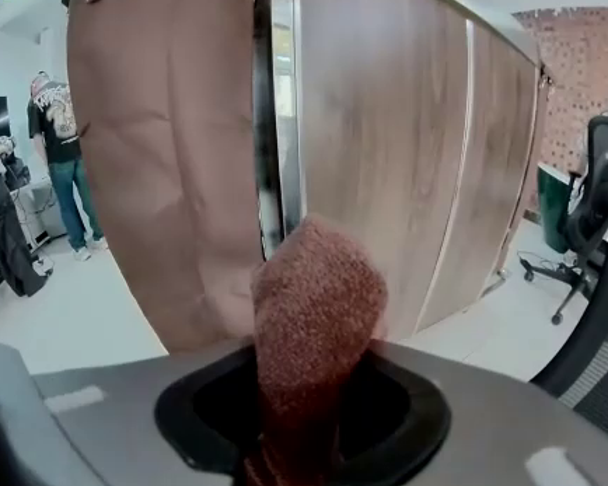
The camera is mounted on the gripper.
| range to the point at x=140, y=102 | 18.5cm. |
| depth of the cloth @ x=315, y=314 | 6.8cm. |
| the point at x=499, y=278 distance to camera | 75.8cm. |
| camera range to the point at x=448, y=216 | 38.8cm. |
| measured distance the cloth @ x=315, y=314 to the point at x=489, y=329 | 109.9cm. |
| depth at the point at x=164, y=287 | 31.8cm. |
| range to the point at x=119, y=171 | 21.6cm. |
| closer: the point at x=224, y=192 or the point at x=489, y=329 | The point at x=224, y=192. |
